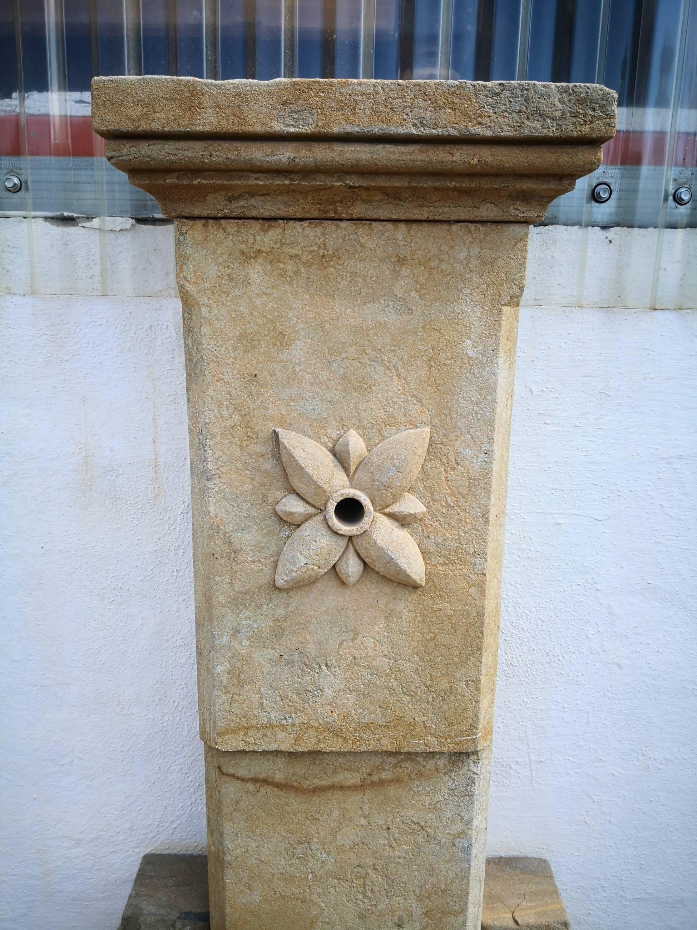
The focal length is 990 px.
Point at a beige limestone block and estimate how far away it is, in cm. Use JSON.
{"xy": [324, 384], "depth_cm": 85.6}
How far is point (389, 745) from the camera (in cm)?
90.9
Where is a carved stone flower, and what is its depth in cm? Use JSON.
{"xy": [351, 507], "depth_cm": 88.7}
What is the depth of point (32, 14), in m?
1.071
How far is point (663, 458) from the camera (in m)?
1.104
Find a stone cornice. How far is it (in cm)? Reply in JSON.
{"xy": [352, 144], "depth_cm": 77.5}
